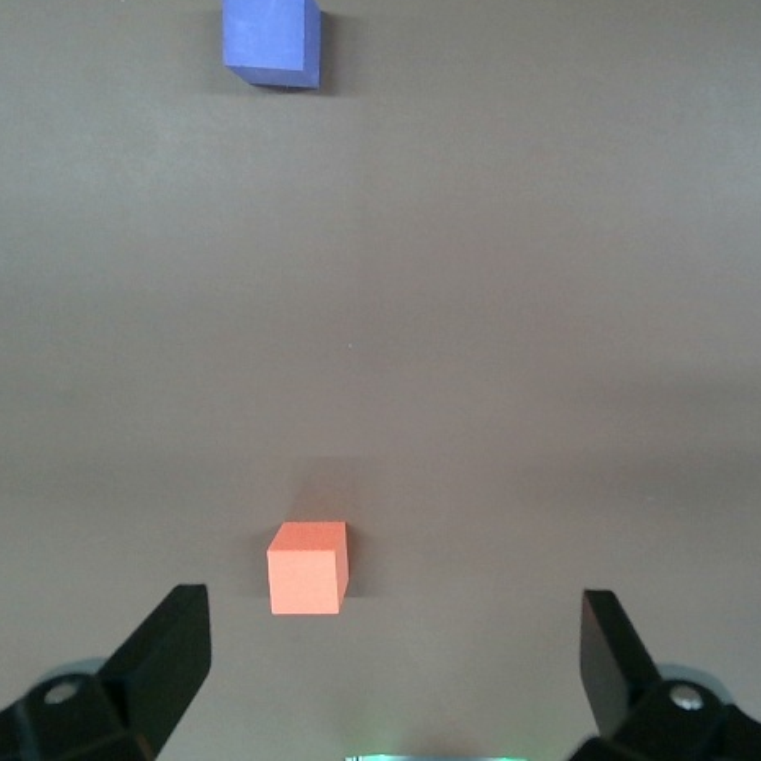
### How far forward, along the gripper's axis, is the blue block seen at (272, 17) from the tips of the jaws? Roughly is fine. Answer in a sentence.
The fingertips would draw even with the blue block seen at (272, 17) after a forward move of 33 cm.

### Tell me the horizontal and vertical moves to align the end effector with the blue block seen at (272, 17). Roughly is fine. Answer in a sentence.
The end effector points straight at the blue block seen at (272, 17) after shifting 11 cm left and 28 cm up.

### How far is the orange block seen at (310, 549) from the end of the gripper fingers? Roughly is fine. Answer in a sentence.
The distance from the fingertips to the orange block seen at (310, 549) is 42 cm.

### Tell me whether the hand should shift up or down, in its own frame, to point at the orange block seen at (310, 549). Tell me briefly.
Move the gripper down.

